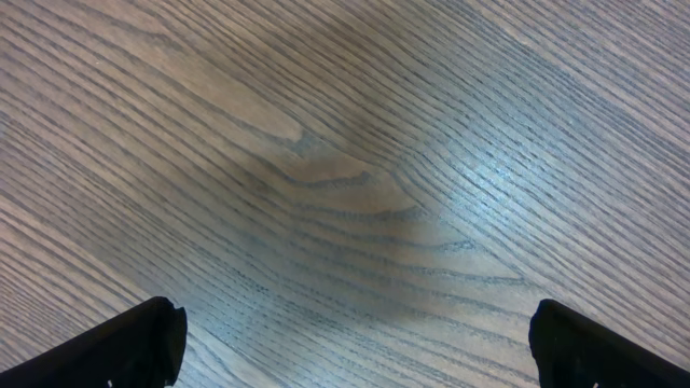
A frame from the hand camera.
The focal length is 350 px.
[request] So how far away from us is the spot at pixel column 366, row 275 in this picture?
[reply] 18.2 cm
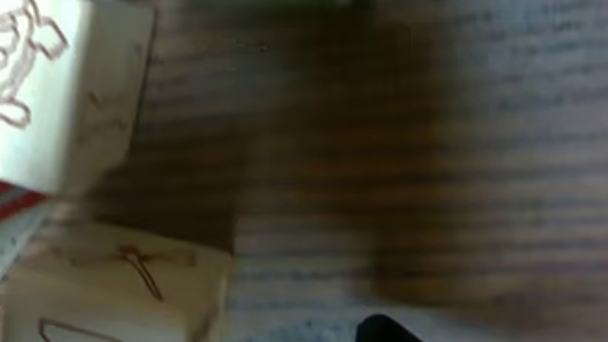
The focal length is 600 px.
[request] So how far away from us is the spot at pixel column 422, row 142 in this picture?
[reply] 10.9 cm
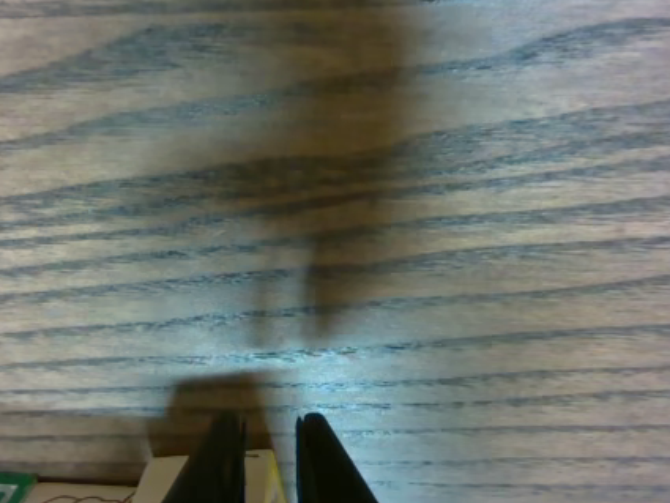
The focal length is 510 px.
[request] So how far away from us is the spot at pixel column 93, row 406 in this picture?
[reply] 11.6 cm
